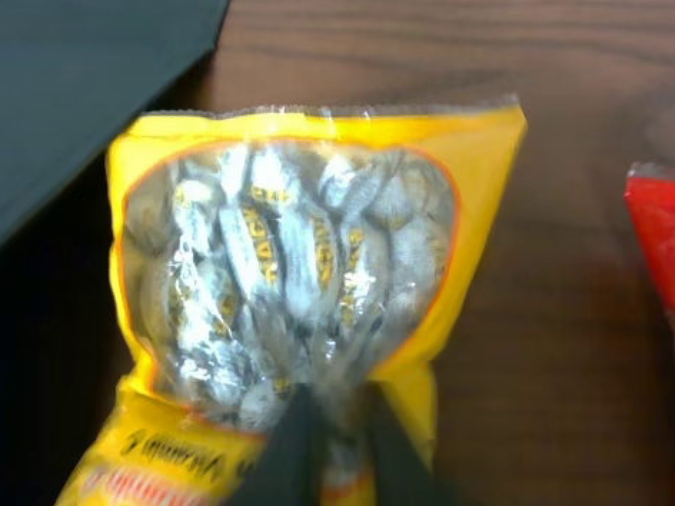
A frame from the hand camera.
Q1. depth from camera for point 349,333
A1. roughly 9.3 centimetres

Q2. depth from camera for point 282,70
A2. roughly 17.8 centimetres

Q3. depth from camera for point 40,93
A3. roughly 15.2 centimetres

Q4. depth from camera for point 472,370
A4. roughly 12.7 centimetres

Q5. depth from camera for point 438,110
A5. roughly 16.5 centimetres

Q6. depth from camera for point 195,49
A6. roughly 17.9 centimetres

